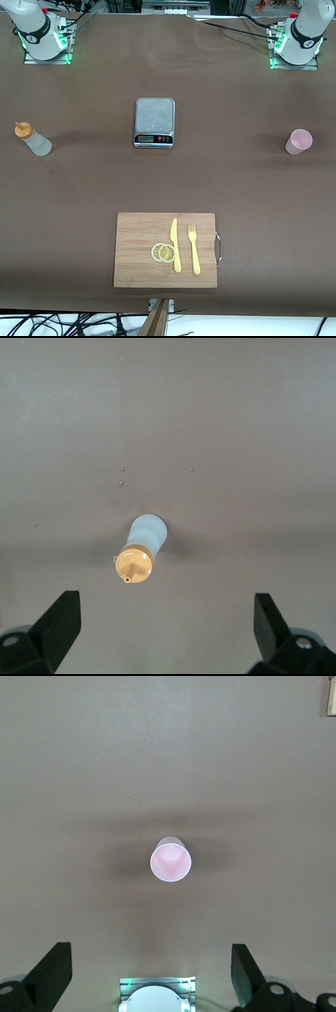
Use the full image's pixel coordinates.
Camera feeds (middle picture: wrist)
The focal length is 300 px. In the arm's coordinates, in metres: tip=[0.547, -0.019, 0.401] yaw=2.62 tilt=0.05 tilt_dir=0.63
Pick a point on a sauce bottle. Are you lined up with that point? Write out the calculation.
Sauce bottle: pixel (139, 551)
Where the gripper would land: (185, 487)
Error right in the image ≈ -0.061 m
Error up in the image ≈ -0.064 m
Image right, in the arm's axes = (cos(yaw), sin(yaw)) = (cos(2.62), sin(2.62)) = (-0.867, 0.498)
Image up, in the arm's axes = (-sin(yaw), cos(yaw)) = (-0.498, -0.867)
Move = error right × image right + error up × image up = -0.061 × (-0.867, 0.498) + (-0.064) × (-0.498, -0.867) = (0.085, 0.025) m
Target = tip + move = (0.547, -0.019) + (0.085, 0.025) = (0.632, 0.006) m
Length of the move = √(0.085² + 0.025²) = 0.089 m
Lined up (within 0.02 m)? 0.089 ≥ 0.02, so no
